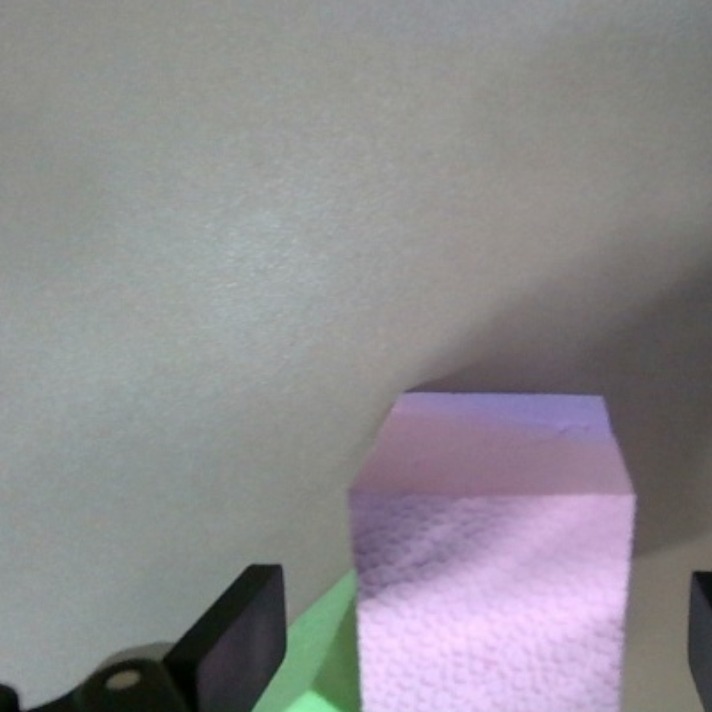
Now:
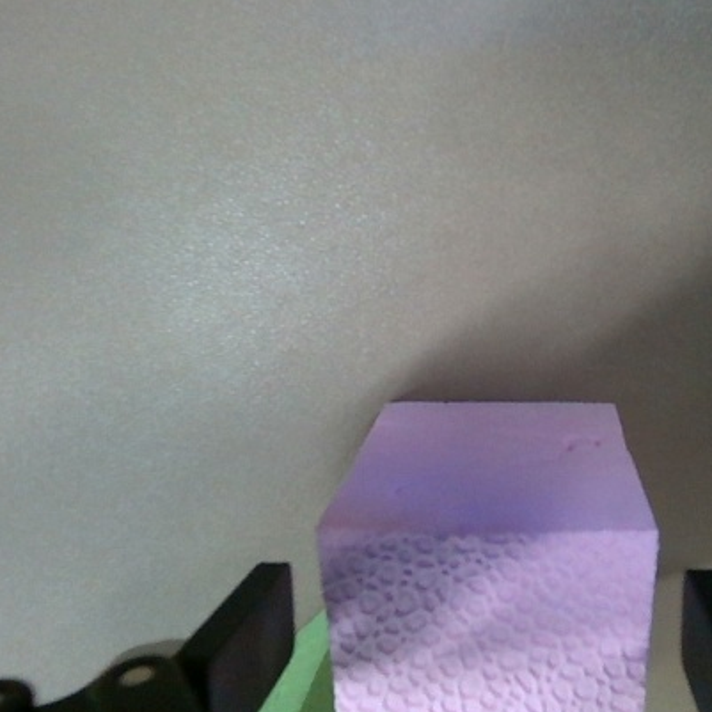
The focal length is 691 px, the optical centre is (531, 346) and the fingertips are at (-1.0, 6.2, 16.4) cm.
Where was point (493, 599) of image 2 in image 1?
[495, 552]
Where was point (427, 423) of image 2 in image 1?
[437, 410]
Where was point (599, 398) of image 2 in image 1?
[589, 391]
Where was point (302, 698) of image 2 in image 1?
[328, 644]
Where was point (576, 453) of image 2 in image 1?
[567, 435]
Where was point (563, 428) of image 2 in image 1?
[557, 416]
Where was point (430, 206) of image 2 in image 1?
[444, 219]
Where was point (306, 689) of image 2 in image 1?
[331, 636]
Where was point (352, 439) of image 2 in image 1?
[370, 425]
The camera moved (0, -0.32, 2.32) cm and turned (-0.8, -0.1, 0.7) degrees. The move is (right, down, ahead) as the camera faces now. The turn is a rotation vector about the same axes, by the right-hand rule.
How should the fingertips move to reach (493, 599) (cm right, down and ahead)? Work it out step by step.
In image 1: (495, 552)
Lens distortion: small
Corrected for the turn = (495, 552) rotated by (0.8, 0.1, -0.7) degrees = (499, 542)
Shift in y = 542 − 599 = -57 px
Pixels from centre = 542 − 346 = 196 px
Depth = (focal length × move down − pixels from centre × move ahead) ÷ shift = (691 × (-0.32) − 196 × 2.32) ÷ (-57) = (-221.12 − 454.72) ÷ (-57) = -675.84 ÷ (-57) = 11.9 cm
Right of the camera = (x − centre x) × depth ÷ focal length = (493 − 531) × 11.9 ÷ 691 = -0.7 cm
Down from the camera = (y − centre y) × depth ÷ focal length = (599 − 346) × 11.9 ÷ 691 = 4.4 cm
Offset = (right, down, depth) − fingertips = (-0.7, 4.4, 11.9) − (-1.0, 6.2, 16.4) = (0.3, -1.8, -4.5) cm
Would the fingertips close on that exact spot? no
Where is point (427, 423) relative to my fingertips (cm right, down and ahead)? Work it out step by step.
In image 1: (437, 410)
Lens distortion: small
Corrected for the turn = (437, 410) rotated by (0.8, 0.1, -0.7) degrees = (439, 401)
Shift in y = 401 − 423 = -22 px
Pixels from centre = 401 − 346 = 55 px
Depth = (focal length × move down − pixels from centre × move ahead) ÷ shift = (691 × (-0.32) − 55 × 2.32) ÷ (-22) = (-221.12 − 127.6) ÷ (-22) = -348.72 ÷ (-22) = 15.9 cm
Right of the camera = (x − centre x) × depth ÷ focal length = (427 − 531) × 15.9 ÷ 691 = -2.4 cm
Down from the camera = (y − centre y) × depth ÷ focal length = (423 − 346) × 15.9 ÷ 691 = 1.8 cm
Offset = (right, down, depth) − fingertips = (-2.4, 1.8, 15.9) − (-1.0, 6.2, 16.4) = (-1.4, -4.4, -0.5) cm
Would the fingertips close on that exact spot? no
